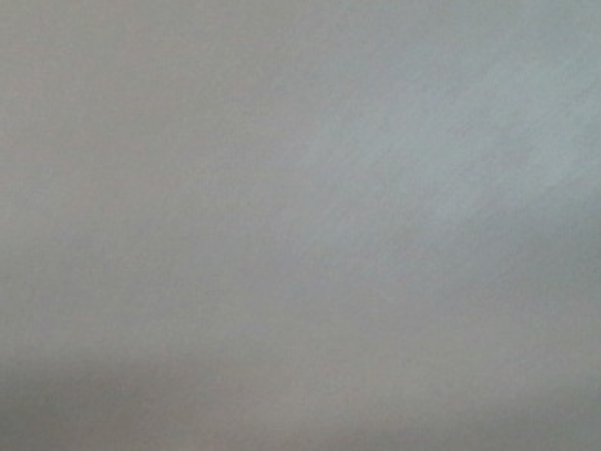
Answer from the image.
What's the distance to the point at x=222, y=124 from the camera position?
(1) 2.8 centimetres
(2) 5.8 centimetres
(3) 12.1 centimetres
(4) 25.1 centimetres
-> (4)
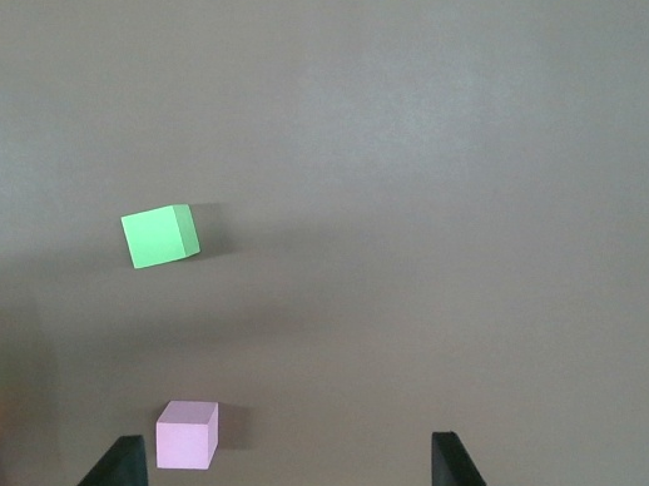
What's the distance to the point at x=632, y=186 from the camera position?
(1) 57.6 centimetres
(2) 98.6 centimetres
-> (1)
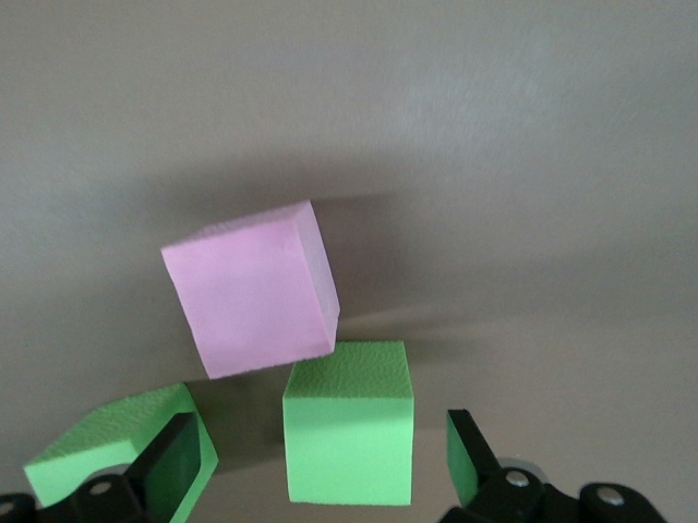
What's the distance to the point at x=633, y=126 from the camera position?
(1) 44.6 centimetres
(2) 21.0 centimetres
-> (2)
